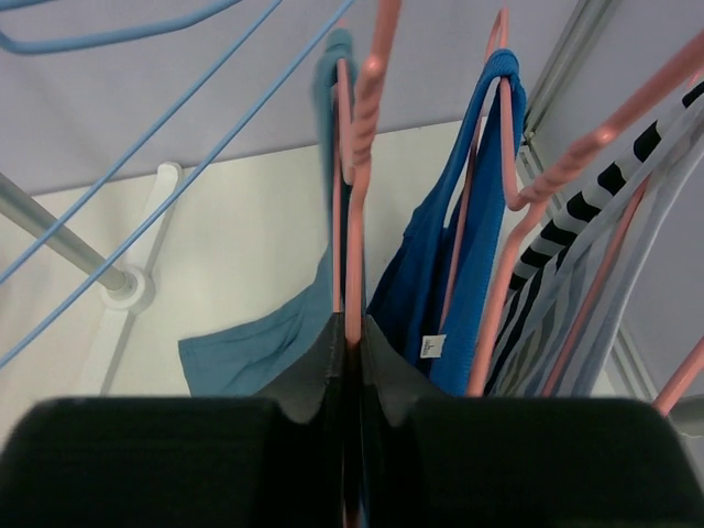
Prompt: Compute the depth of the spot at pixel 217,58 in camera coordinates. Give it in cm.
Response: 47.4

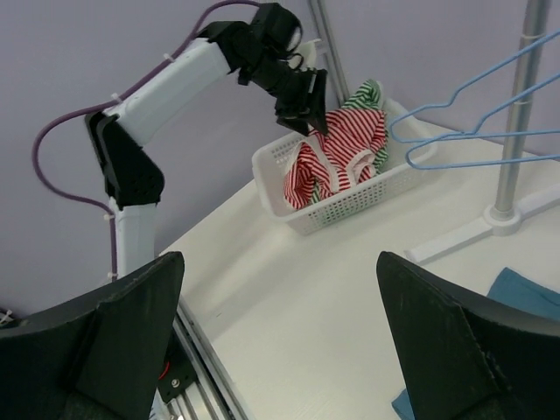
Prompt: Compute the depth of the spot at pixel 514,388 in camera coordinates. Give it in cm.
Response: 6.2

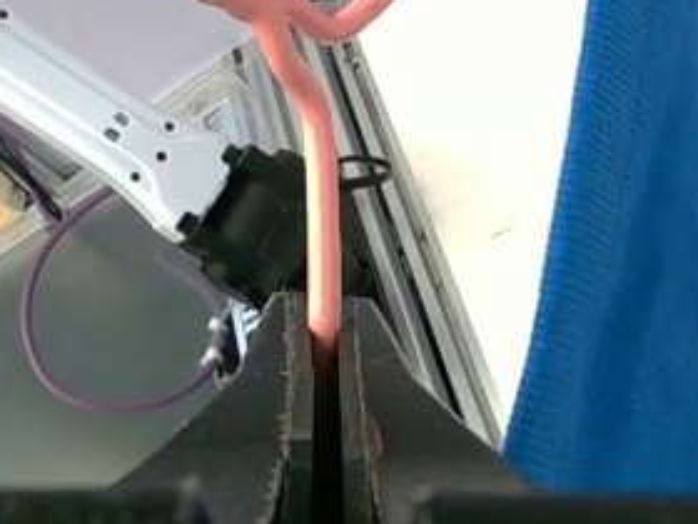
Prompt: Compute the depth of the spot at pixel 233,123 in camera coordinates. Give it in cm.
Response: 82.7

